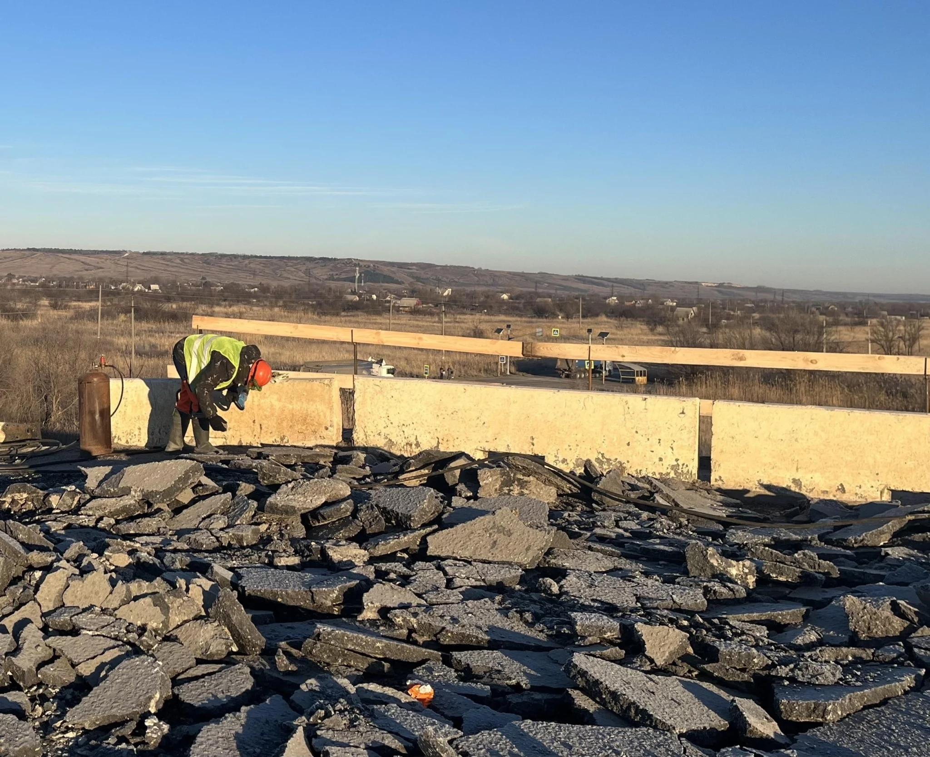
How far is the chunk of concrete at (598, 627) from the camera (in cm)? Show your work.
Endpoints: (571, 623), (619, 626)
Physical span ≈ 28.1 cm
Apparent span = √((619 − 571)² + (626 − 623)²) = 48 px
Focal length ≈ 910 px
Distance from the camera = focal length × physical span ÷ apparent span = 910 × 28.1 ÷ 48 = 532.7 cm
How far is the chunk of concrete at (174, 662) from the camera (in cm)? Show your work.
Endpoints: (163, 641), (184, 671)
Physical span ≈ 19.0 cm
Apparent span = √((184 − 163)² + (671 − 641)²) = 37 px
Distance from the camera = focal length × physical span ÷ apparent span = 910 × 19.0 ÷ 37 = 467.3 cm
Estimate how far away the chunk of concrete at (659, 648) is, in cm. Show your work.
Endpoints: (637, 639), (688, 639)
Physical span ≈ 28.3 cm
Apparent span = 688 − 637 = 51 px
Distance from the camera = focal length × physical span ÷ apparent span = 910 × 28.3 ÷ 51 = 505.0 cm
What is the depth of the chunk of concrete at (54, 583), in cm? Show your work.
Endpoints: (67, 562), (42, 612)
Physical span ≈ 32.7 cm
Apparent span = √((67 − 42)² + (612 − 562)²) = 56 px
Distance from the camera = focal length × physical span ÷ apparent span = 910 × 32.7 ÷ 56 = 531.4 cm
